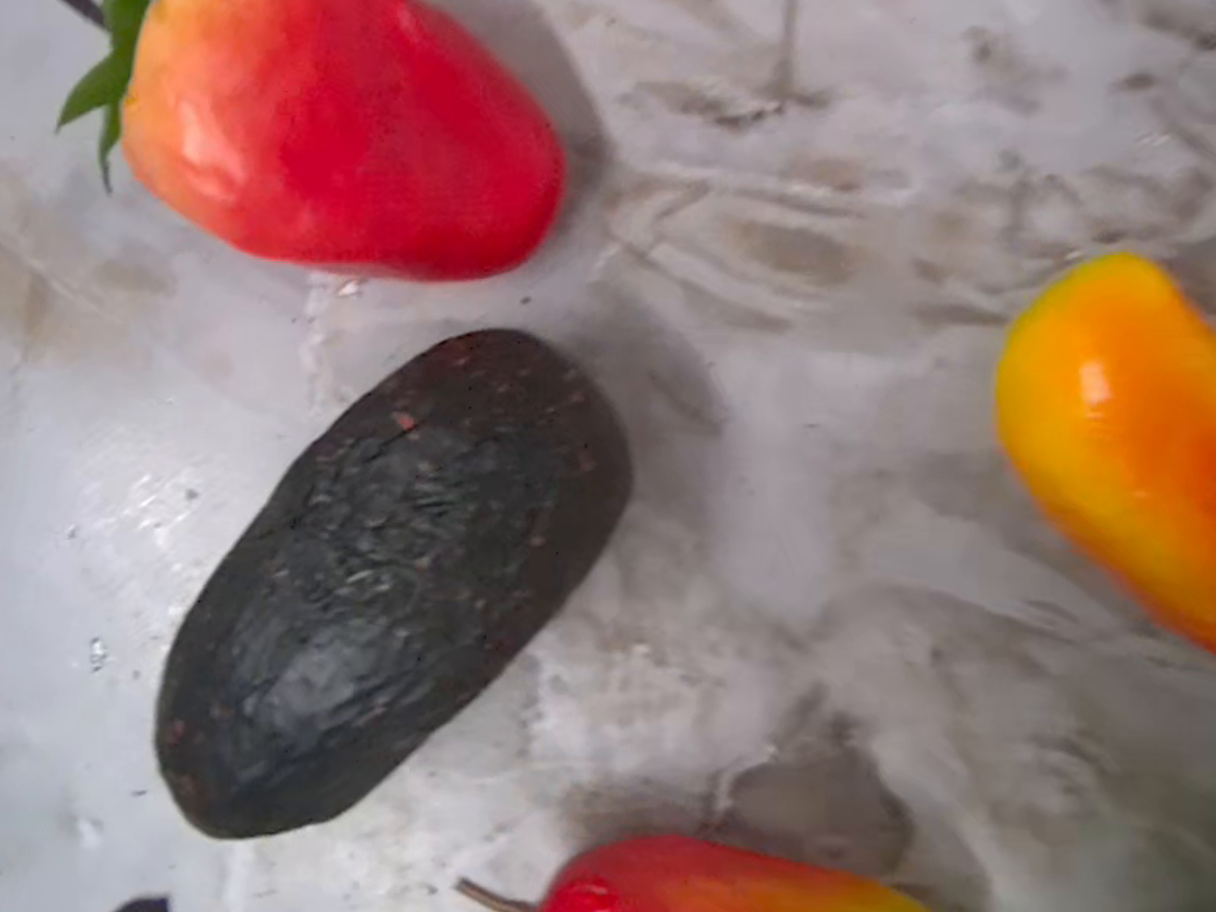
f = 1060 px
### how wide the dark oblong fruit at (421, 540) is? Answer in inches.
1.7 inches.

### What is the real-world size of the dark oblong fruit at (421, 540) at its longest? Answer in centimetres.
8.7 centimetres.

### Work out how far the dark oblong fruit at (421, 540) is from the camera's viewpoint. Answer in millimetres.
159 millimetres.

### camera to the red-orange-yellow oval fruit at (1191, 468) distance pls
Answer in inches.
6.7 inches.

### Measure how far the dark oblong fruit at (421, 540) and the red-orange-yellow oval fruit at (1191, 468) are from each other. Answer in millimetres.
121 millimetres.

